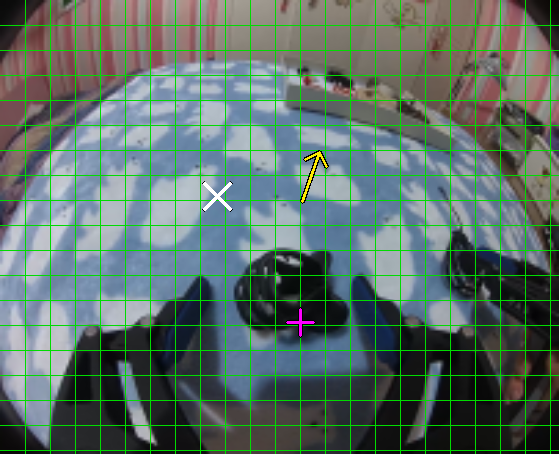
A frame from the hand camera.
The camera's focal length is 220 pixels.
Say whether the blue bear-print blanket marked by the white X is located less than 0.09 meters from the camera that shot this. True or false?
False.
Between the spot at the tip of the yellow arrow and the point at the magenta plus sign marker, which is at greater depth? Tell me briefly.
The spot at the tip of the yellow arrow is further.
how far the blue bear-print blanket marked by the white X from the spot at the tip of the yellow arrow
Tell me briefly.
0.115 meters
